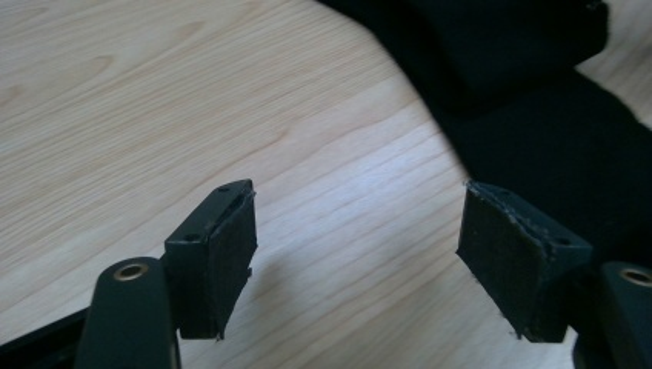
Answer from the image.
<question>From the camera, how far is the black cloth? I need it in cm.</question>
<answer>14.9 centimetres</answer>
